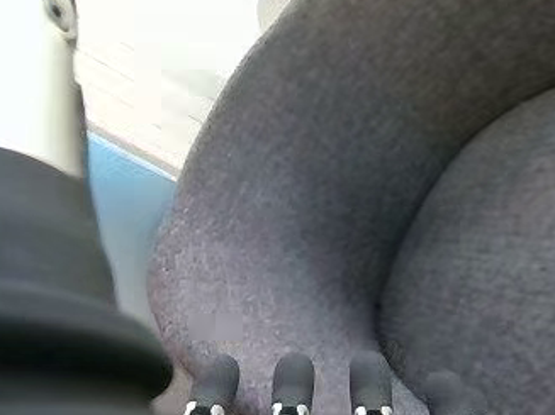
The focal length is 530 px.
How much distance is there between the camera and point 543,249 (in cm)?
53.6

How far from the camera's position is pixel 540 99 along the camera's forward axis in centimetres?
71.5

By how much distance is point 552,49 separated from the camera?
2.177ft

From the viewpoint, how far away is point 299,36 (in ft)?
2.87

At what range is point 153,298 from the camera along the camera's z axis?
2.427ft

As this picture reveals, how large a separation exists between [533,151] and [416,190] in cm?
24.8

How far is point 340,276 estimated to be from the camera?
0.83 m

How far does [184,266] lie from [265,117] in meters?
0.29

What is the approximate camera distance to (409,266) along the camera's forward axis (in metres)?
0.80

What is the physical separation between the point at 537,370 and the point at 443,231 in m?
0.31

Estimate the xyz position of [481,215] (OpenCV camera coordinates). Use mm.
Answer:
(265, 11, 680)

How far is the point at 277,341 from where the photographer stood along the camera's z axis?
2.046 ft

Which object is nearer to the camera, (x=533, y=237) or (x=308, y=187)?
(x=533, y=237)

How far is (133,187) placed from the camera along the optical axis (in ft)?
3.17

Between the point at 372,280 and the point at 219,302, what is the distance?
27.8 cm

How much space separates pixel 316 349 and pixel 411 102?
0.43 m

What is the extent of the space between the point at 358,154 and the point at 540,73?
11.39 inches

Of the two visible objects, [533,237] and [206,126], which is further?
[206,126]

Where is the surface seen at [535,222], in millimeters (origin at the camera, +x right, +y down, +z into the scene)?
(283, 17, 571)

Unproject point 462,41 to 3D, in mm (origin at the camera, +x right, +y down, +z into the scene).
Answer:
(250, -223, 732)
